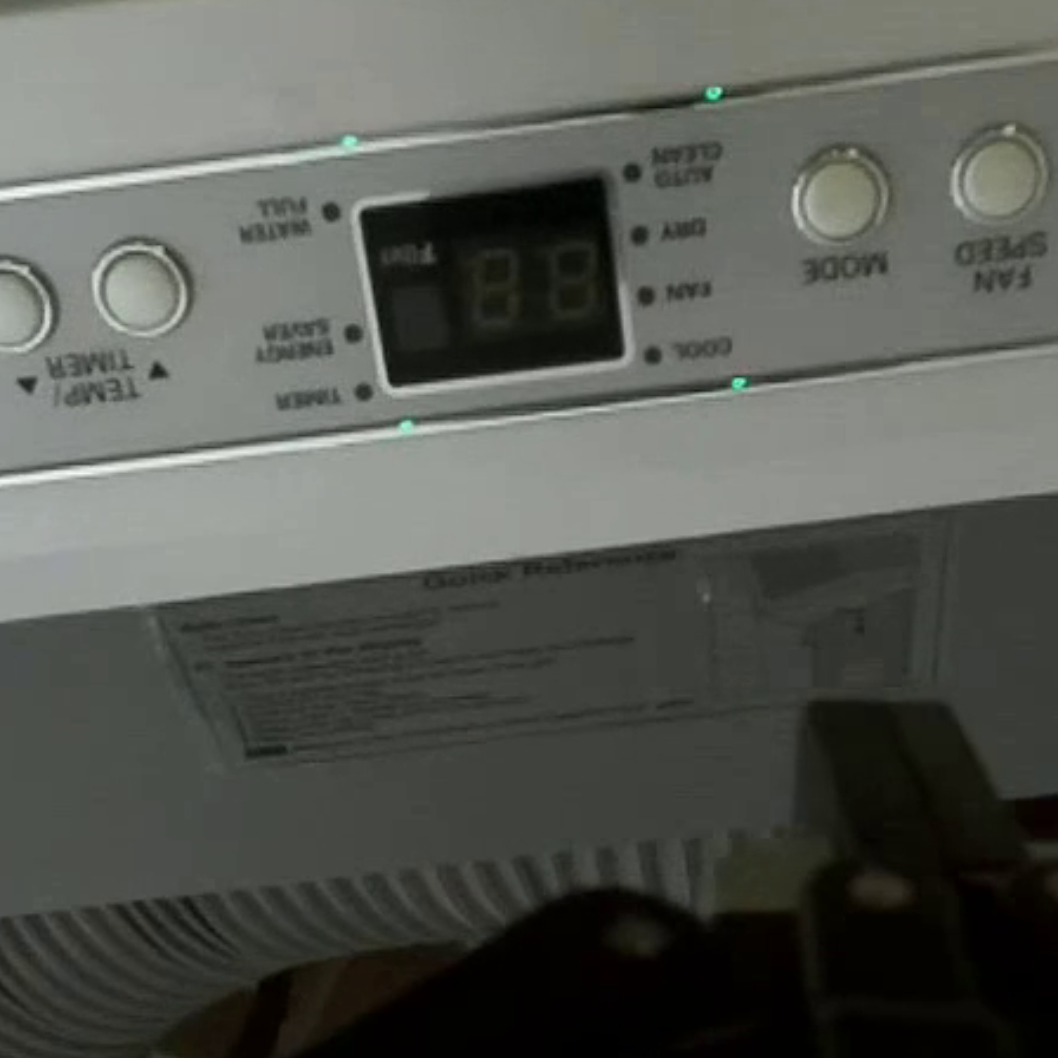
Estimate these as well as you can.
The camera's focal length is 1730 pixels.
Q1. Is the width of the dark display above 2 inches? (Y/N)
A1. N.

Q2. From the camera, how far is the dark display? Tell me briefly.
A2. Around 11 inches.

